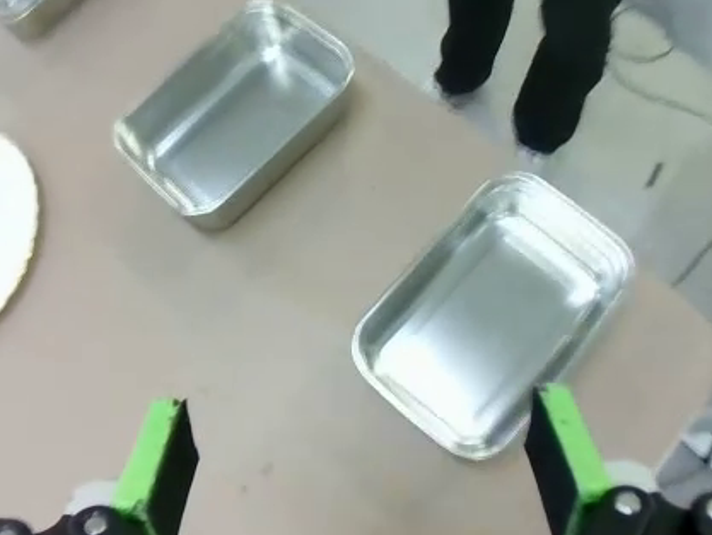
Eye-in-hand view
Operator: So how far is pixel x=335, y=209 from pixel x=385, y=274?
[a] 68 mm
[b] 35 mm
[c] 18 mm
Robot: [a]
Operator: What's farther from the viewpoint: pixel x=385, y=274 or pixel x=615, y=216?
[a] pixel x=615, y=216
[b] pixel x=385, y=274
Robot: [a]
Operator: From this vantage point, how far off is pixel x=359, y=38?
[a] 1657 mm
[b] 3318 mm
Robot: [a]
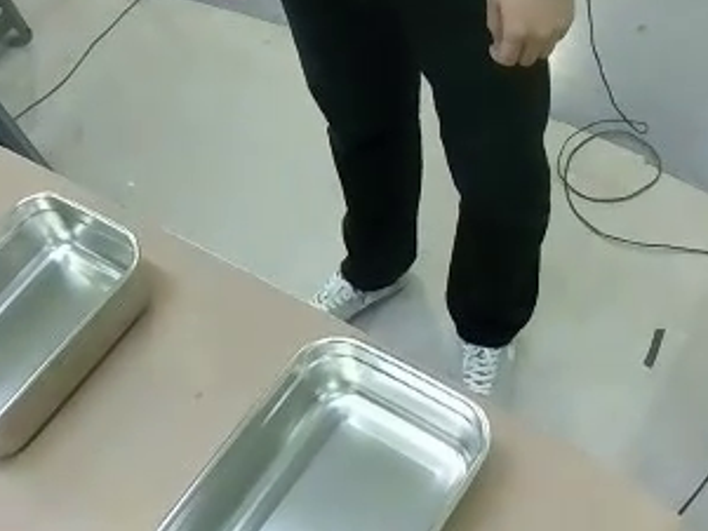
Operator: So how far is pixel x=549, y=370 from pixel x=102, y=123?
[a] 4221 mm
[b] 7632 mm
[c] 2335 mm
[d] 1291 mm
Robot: [d]
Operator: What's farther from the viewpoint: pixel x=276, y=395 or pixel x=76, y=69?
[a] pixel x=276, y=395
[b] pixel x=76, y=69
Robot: [b]
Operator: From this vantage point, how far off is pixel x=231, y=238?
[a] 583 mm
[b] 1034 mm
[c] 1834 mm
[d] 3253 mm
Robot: [c]
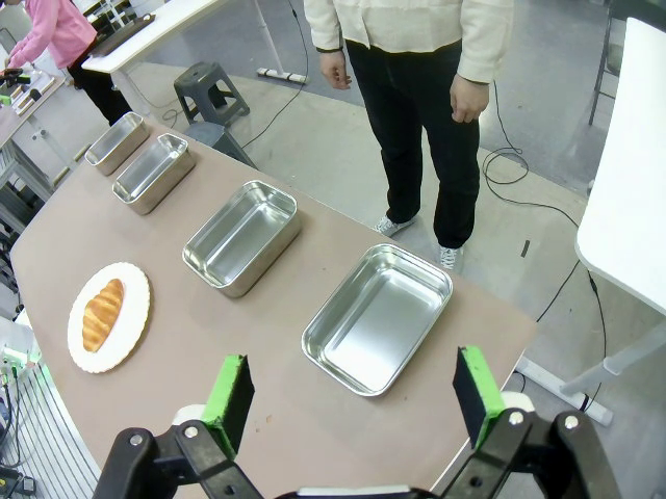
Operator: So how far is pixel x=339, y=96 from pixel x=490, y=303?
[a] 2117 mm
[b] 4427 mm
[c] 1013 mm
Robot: [a]
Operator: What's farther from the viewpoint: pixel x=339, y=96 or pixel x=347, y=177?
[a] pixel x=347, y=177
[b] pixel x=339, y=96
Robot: [b]
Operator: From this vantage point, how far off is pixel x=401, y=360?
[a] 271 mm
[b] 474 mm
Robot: [b]
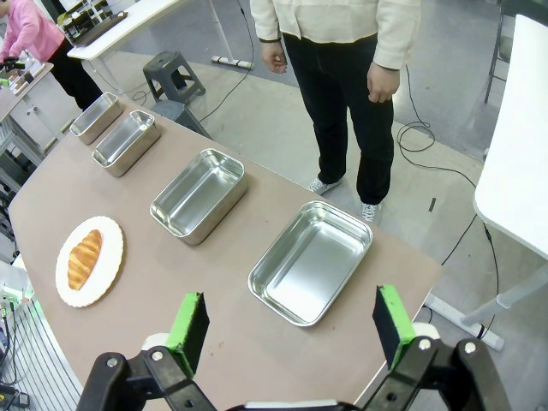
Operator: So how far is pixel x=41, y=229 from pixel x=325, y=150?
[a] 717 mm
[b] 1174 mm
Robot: [b]
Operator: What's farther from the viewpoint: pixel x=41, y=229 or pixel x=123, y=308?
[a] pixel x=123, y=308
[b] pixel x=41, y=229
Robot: [b]
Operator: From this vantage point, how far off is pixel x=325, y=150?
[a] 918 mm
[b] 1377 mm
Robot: [b]
